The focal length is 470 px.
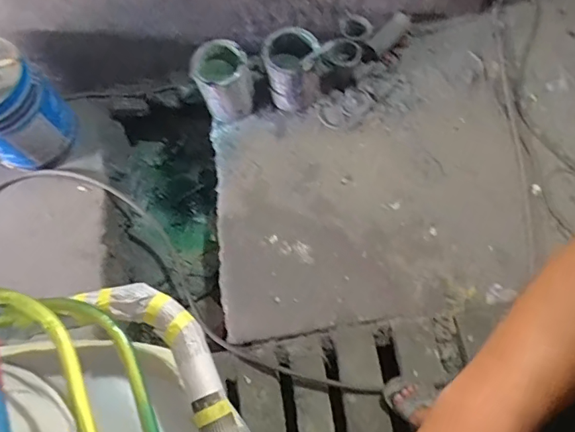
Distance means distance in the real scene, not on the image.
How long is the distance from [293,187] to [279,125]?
0.25 meters

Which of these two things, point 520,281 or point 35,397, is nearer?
point 35,397

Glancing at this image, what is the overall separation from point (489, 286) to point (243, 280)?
70.0cm

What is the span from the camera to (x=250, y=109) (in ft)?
5.18

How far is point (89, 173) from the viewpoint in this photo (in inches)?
62.90

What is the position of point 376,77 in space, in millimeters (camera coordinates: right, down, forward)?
(310, -483, 1652)

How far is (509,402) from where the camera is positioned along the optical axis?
0.27 meters

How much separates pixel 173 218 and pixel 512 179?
1.15 meters

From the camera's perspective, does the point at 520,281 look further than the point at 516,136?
No

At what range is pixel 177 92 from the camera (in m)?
1.73

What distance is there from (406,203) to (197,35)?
2.902ft

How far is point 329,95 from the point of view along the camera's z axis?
1.56m

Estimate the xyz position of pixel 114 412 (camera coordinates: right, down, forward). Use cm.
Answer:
(-21.6, 24.4, 59.0)

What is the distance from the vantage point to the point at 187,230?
5.705 feet

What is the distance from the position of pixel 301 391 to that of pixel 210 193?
0.89 metres

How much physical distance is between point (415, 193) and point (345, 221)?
0.24 metres

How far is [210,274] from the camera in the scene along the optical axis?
1621 mm

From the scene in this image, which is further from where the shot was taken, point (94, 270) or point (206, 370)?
point (94, 270)

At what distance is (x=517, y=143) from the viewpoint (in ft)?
4.96

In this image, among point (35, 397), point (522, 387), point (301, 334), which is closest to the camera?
point (522, 387)

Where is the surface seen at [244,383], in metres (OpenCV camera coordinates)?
(-0.115, 0.452, 1.282)

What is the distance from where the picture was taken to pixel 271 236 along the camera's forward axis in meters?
1.41

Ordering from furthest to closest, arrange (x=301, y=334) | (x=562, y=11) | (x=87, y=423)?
(x=562, y=11) → (x=301, y=334) → (x=87, y=423)
